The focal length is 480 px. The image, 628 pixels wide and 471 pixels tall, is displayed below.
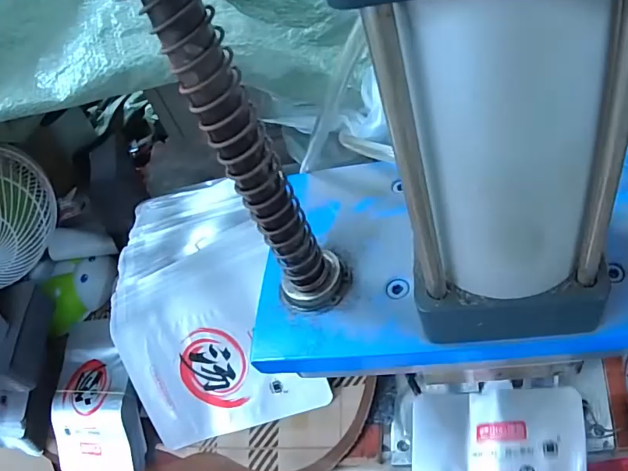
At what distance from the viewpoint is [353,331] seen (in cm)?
20.6

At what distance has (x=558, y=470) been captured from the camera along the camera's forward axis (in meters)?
0.267

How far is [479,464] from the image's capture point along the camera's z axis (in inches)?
11.43

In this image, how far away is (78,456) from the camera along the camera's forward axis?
47.9 centimetres

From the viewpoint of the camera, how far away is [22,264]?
0.536 metres

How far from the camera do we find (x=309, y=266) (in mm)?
211

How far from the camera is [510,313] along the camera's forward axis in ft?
0.545

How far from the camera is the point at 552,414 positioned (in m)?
0.285

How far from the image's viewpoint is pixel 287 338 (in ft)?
0.709
